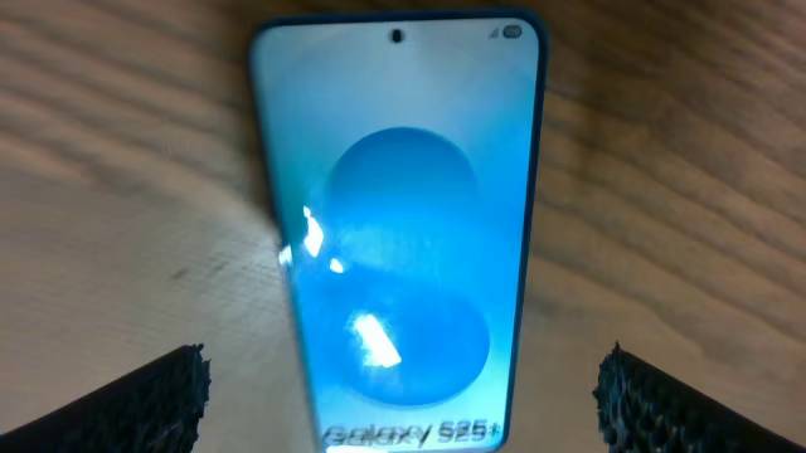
### How far forward, along the gripper's axis, is the phone @ (398, 95) from the tips of the jaws?
A: 24 mm B: 41 mm
B

### need to line up on the phone @ (398, 95), how much each way
A: left 1 mm / up 56 mm B: left 1 mm / down 56 mm
A

